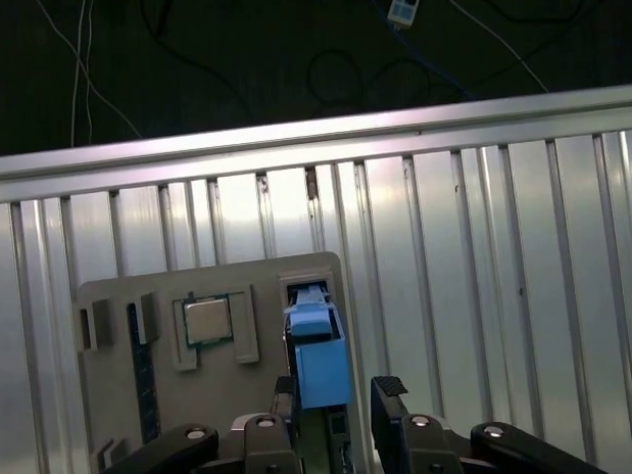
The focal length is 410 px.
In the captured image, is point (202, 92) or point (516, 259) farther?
point (202, 92)

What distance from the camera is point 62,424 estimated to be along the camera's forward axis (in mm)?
318

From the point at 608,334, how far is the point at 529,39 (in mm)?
1170

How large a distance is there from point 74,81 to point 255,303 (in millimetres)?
1184

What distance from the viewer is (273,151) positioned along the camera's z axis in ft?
1.08

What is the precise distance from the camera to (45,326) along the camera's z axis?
320mm

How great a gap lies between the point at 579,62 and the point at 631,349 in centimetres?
119.5

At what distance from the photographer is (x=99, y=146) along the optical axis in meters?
0.32

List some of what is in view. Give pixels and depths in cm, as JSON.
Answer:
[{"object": "grey holder", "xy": [241, 279], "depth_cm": 31.7}]

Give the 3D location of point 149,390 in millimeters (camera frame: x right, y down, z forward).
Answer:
(-127, 117, 304)

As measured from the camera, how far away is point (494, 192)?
334 millimetres

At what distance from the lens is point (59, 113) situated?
45.59 inches

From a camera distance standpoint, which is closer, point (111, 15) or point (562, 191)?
point (562, 191)

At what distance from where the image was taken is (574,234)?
0.34m

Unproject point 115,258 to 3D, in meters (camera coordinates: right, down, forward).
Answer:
(-0.161, 0.018, 0.323)

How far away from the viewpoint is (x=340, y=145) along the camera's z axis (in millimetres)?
331

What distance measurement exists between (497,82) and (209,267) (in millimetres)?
1182
